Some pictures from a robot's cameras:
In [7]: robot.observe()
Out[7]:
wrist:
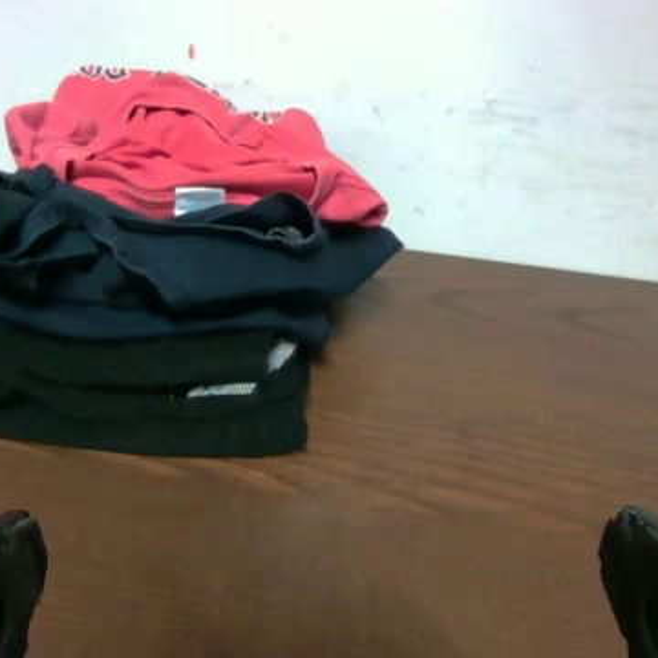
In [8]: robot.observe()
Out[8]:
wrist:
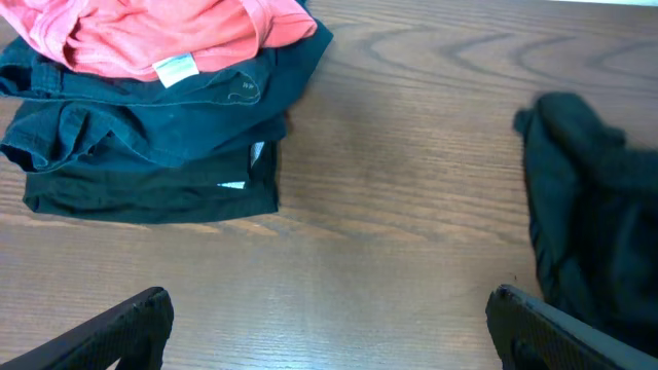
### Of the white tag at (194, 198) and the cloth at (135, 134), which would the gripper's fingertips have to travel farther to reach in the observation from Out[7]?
cloth

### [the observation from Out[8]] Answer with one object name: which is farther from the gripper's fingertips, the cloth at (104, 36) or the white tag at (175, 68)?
cloth

